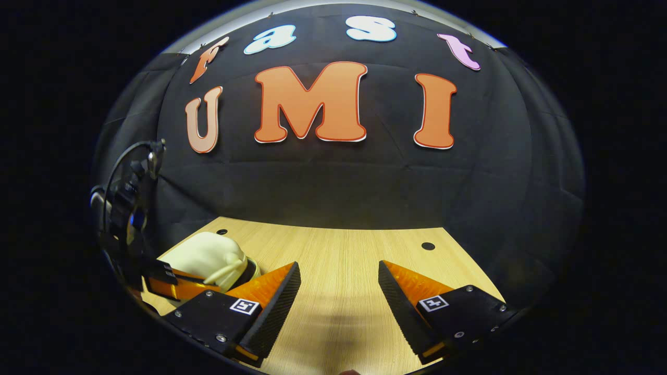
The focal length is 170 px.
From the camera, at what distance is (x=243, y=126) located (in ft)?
1.529

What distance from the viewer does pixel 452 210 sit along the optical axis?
56.6 cm

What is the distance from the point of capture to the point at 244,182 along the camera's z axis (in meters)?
0.563

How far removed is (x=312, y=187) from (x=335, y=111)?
290 mm

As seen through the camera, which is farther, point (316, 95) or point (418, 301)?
point (316, 95)

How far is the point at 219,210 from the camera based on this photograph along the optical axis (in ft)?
2.078

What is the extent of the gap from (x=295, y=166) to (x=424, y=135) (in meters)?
0.429

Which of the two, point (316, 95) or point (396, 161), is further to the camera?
point (396, 161)

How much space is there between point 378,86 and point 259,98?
0.377m

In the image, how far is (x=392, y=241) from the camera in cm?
56.9

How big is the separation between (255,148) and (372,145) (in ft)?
1.251

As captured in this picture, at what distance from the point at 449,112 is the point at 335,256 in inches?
26.12

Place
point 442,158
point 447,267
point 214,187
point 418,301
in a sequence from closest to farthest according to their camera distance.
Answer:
point 418,301 → point 447,267 → point 442,158 → point 214,187

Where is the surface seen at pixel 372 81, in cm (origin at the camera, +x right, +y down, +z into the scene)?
(10.9, -37.6, 38.8)

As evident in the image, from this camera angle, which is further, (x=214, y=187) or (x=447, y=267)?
(x=214, y=187)

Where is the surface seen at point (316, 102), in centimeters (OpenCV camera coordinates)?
(-5.8, -29.8, 42.5)

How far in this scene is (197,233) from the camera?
513 millimetres

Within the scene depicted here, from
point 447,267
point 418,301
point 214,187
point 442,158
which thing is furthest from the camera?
point 214,187

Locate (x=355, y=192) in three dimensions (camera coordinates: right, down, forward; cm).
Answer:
(6.6, -0.1, 56.0)

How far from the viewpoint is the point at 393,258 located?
0.482 metres

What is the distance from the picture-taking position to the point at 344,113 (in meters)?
0.435

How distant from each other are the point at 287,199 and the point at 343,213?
21.0 cm

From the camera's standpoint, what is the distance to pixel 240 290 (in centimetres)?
8.6
